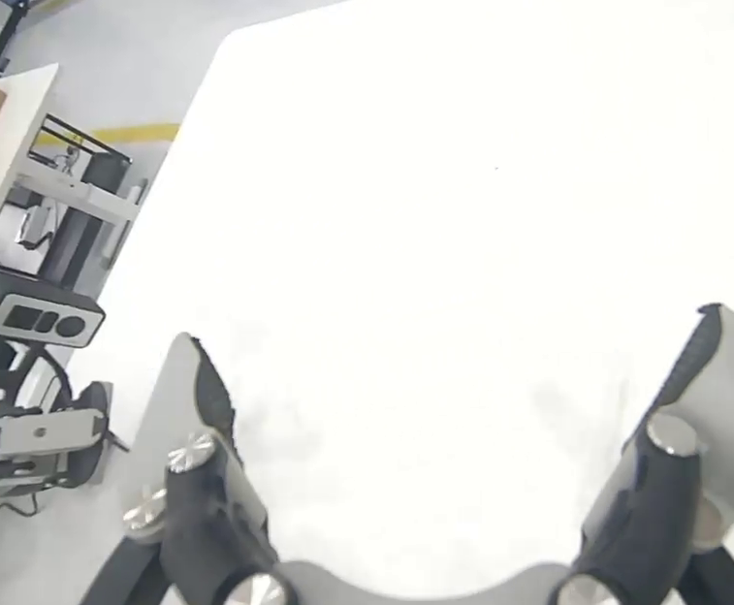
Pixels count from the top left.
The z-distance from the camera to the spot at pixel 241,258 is 52 cm.
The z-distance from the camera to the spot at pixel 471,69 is 39 cm.
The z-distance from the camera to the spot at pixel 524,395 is 28 cm.
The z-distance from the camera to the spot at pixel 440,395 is 32 cm.
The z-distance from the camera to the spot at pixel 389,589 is 29 cm.
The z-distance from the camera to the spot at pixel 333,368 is 39 cm.
